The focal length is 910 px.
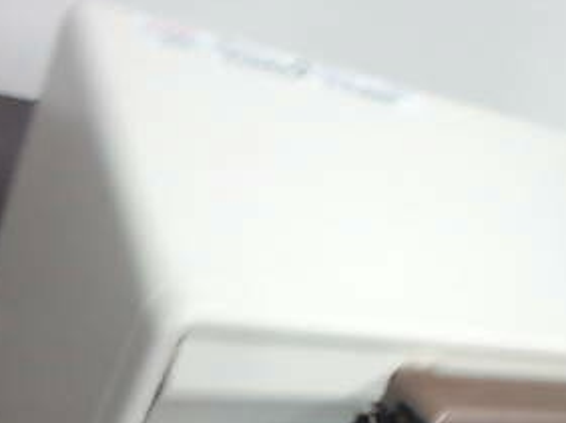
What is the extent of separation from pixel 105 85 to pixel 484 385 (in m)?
0.173

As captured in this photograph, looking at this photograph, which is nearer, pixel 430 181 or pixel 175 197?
pixel 175 197

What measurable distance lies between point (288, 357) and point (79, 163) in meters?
0.121

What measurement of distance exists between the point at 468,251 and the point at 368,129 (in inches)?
3.46

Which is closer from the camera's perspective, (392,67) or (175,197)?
(175,197)

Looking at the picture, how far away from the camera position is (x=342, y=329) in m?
0.267

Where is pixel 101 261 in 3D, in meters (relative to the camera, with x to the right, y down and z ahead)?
(-0.057, 0.016, 0.296)

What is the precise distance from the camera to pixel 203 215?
0.289m

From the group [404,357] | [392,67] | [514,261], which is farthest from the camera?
[392,67]

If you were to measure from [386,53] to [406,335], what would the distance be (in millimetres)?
572

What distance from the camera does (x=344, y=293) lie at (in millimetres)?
282

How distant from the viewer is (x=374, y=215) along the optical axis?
33.5 centimetres

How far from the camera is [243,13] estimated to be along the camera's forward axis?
29.76 inches

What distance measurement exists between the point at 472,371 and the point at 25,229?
0.674ft

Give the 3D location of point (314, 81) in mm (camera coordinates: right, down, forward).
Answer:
(15, -61, 428)

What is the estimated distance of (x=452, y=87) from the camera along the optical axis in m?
0.863

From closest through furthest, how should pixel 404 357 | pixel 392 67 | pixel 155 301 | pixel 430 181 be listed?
pixel 155 301
pixel 404 357
pixel 430 181
pixel 392 67

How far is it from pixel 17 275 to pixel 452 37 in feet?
1.760

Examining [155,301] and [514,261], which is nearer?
[155,301]

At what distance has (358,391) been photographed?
28.6cm

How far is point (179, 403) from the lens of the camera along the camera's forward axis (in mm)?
265

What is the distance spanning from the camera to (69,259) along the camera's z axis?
0.331 meters

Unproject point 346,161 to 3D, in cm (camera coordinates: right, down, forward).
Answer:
(2.5, -2.0, 36.7)
